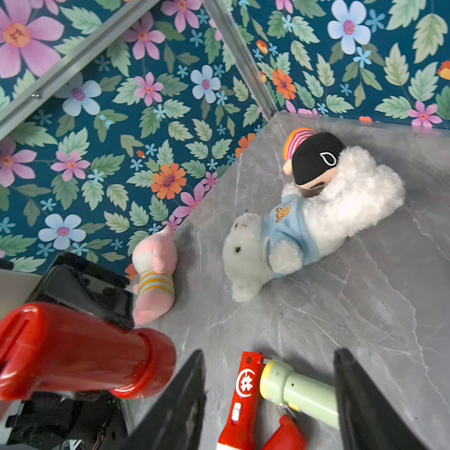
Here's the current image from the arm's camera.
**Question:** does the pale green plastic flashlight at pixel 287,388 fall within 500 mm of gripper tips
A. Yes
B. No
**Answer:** A.

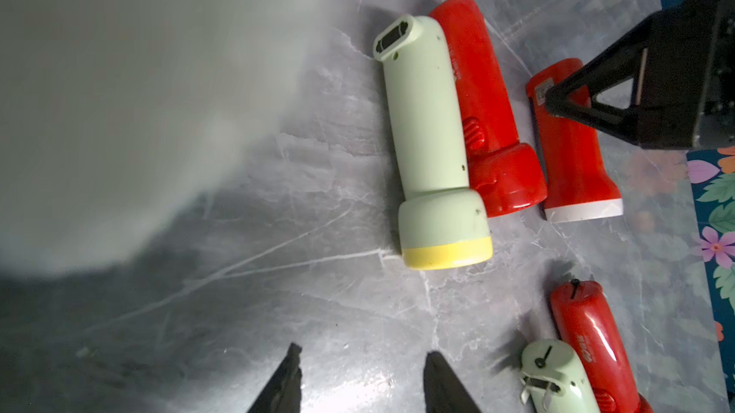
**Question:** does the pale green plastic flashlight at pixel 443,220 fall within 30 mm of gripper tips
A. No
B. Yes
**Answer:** A.

